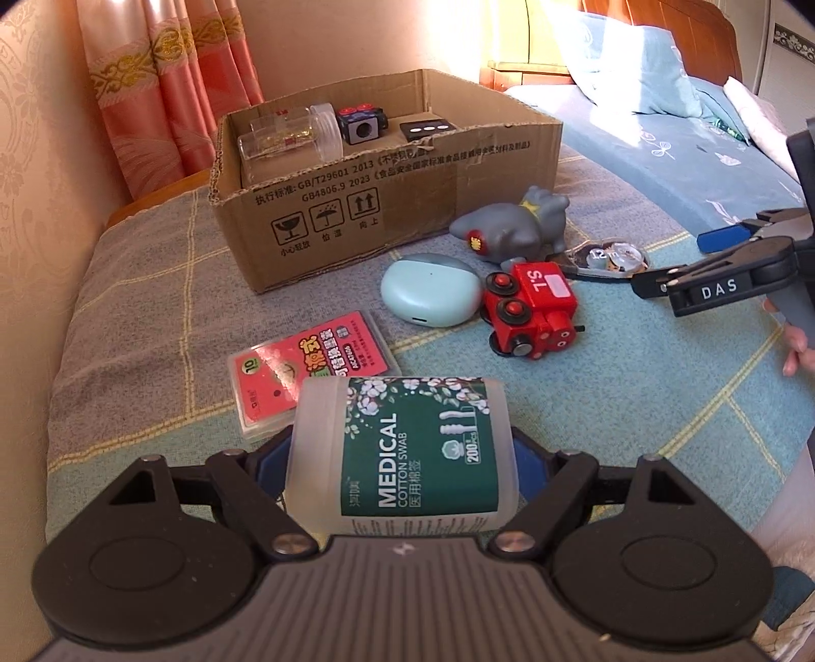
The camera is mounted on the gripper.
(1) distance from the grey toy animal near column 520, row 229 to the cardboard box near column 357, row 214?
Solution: Roughly 10.2cm
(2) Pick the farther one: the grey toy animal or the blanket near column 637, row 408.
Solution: The grey toy animal
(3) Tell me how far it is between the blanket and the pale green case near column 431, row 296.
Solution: Roughly 13.4cm
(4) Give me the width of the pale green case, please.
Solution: Roughly 6.0cm
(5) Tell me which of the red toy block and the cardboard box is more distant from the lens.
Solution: The cardboard box
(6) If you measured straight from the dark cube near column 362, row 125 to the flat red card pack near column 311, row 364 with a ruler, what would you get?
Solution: Roughly 28.4cm
